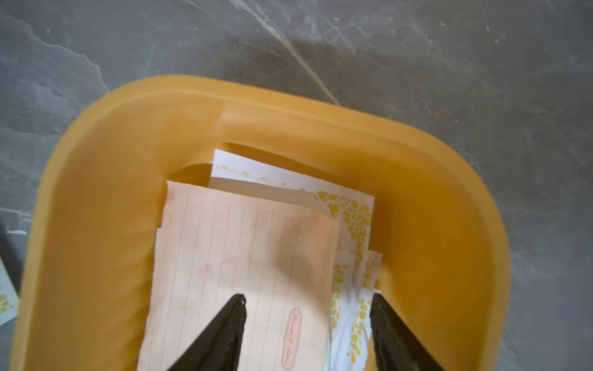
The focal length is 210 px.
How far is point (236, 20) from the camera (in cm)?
13.9
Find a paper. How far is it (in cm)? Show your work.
Location: (235, 244)
Endpoints: (153, 275), (329, 302)
Size in pixels = sqrt((329 - 153)**2 + (302 - 275)**2) = 178 px
Real size ~ 10.2 cm
Depth = focal length * real size / size in pixels = 210 * 10.2 / 178 = 12.0 cm
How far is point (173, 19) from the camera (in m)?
0.139
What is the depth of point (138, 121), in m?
0.083
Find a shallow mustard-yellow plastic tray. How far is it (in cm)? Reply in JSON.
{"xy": [147, 135], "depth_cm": 9.1}
